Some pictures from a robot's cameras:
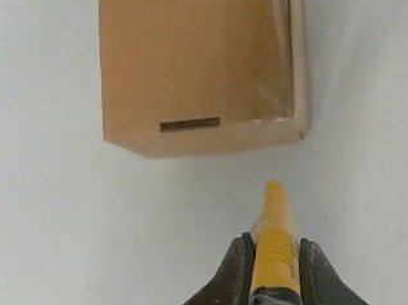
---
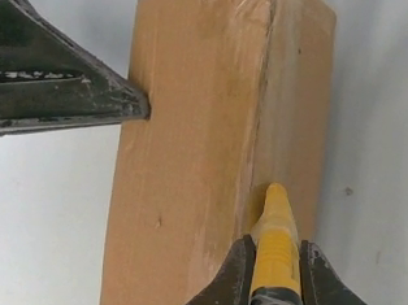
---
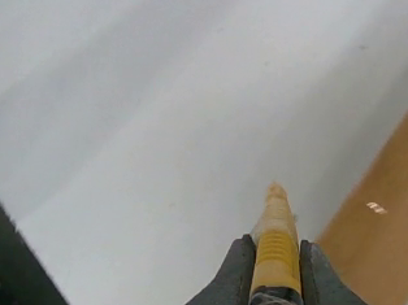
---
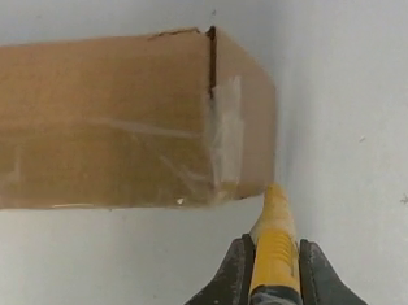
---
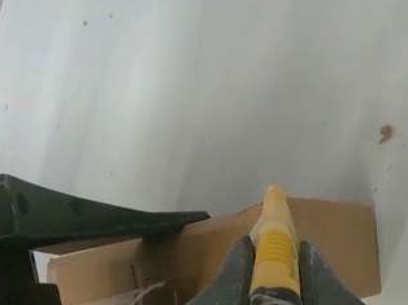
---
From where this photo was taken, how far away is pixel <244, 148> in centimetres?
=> 36.6 centimetres.
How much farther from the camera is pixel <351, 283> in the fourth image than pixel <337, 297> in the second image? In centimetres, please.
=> 12.5 centimetres.
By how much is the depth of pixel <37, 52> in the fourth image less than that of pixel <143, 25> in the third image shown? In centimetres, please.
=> 25.5 centimetres.
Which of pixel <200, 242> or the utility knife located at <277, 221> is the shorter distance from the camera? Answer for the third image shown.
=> The utility knife located at <277, 221>.
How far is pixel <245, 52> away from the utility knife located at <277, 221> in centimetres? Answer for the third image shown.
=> 26.3 centimetres.
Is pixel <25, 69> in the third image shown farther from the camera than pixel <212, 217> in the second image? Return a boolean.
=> True
